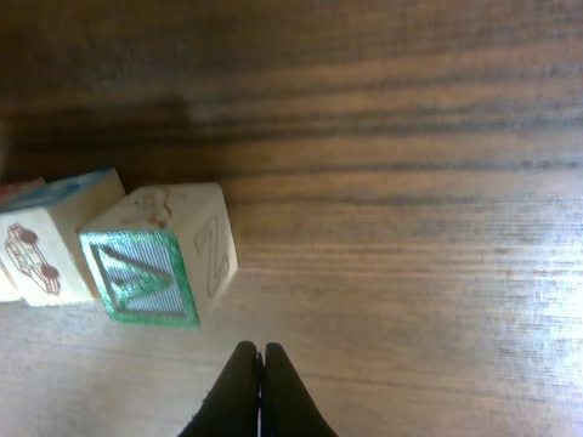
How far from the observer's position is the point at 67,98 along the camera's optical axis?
0.377 feet

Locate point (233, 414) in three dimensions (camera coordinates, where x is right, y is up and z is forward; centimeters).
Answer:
(-0.9, -3.0, 6.0)

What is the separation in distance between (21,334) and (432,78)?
200mm

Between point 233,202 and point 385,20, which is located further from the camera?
point 233,202

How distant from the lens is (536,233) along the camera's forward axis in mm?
104

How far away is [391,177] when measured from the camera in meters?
0.105

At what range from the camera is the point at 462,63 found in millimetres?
90

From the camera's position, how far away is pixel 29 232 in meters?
0.101

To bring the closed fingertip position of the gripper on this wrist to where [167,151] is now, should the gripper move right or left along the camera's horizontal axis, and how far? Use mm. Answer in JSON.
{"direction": "left", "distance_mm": 29}

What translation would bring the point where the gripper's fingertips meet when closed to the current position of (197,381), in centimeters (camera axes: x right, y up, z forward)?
(-3.1, -3.3, 6.6)

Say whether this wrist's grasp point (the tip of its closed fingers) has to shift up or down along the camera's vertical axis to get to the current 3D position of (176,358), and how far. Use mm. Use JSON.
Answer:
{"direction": "down", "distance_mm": 23}

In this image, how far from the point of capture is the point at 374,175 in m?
0.106

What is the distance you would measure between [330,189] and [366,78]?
0.030 m

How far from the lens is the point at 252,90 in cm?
10.2

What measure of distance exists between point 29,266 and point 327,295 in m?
0.089

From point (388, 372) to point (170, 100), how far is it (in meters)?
0.111

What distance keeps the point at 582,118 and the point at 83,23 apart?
126 millimetres

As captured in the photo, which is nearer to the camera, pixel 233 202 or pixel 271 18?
pixel 271 18

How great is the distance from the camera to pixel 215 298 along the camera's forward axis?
0.111 m

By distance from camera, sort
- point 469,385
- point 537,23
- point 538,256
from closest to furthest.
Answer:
1. point 537,23
2. point 538,256
3. point 469,385

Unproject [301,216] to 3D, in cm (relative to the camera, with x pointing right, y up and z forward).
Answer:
(0.3, 0.1, 11.6)

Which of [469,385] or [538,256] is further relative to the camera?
[469,385]

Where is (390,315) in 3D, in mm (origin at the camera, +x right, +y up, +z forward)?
(30, -30, 125)

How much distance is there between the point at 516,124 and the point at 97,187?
0.111 meters

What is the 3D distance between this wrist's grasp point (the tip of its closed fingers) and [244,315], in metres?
0.044

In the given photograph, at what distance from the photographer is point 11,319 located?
17.2cm

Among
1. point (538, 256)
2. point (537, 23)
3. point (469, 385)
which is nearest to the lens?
point (537, 23)
